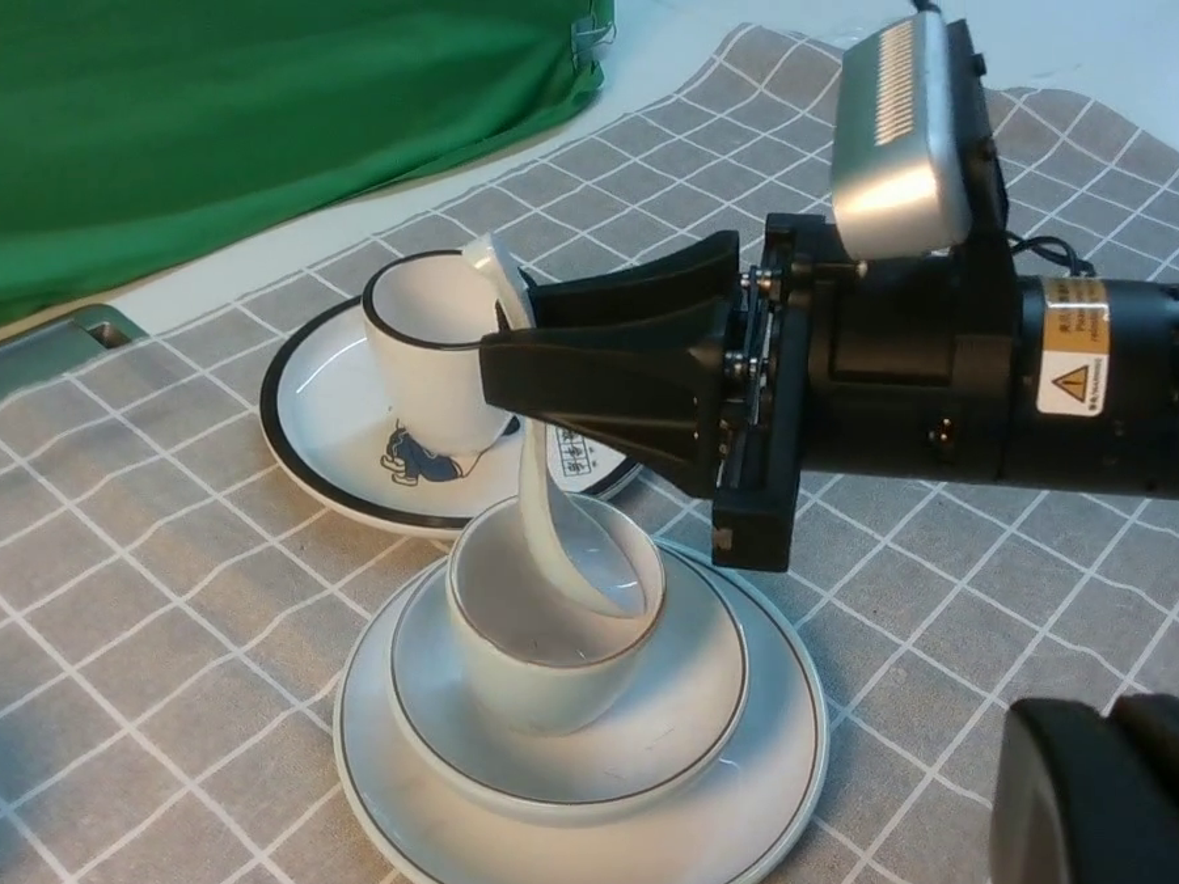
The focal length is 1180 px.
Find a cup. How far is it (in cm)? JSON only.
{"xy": [431, 299], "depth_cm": 53.0}
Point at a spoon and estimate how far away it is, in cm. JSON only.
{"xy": [571, 545], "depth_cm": 40.2}
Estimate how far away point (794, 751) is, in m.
0.435
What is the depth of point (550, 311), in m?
0.349
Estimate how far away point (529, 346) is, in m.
0.328
